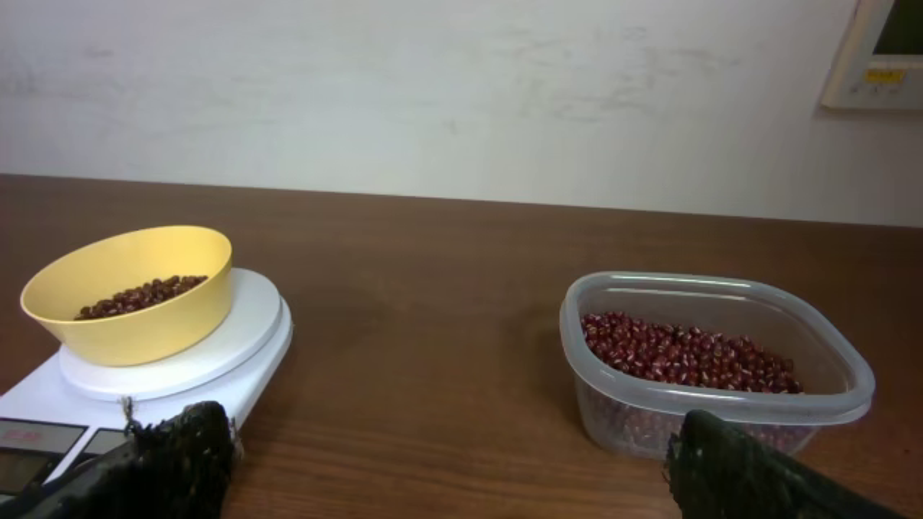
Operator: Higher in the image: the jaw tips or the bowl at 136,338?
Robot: the bowl at 136,338
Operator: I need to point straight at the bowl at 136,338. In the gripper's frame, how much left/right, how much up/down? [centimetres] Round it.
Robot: 19 left, 9 down
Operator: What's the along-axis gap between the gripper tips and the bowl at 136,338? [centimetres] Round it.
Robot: 16
